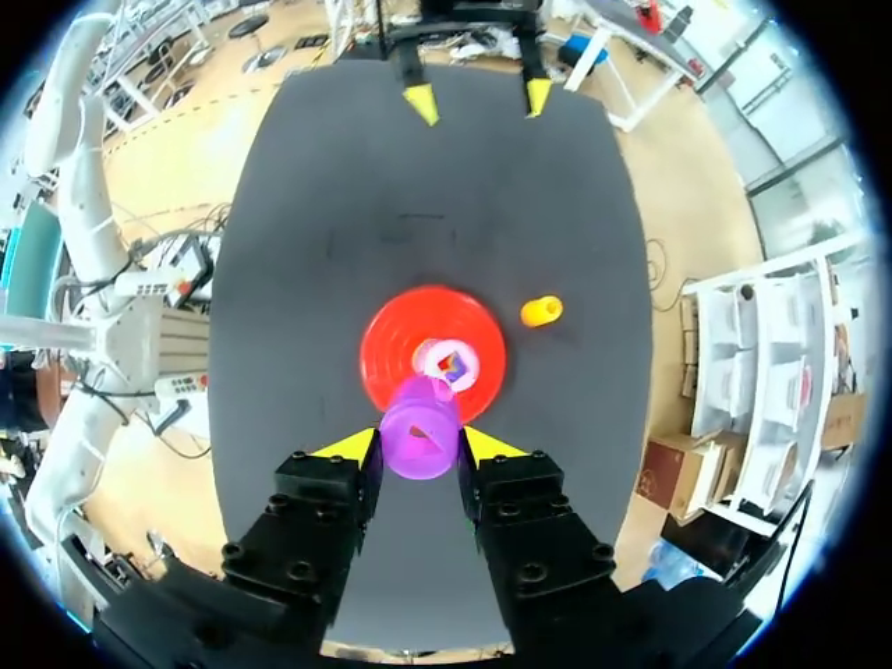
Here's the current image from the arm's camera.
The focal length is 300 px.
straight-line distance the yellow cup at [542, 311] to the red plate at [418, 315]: 0.14 m.
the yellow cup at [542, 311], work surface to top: 0.05 m.
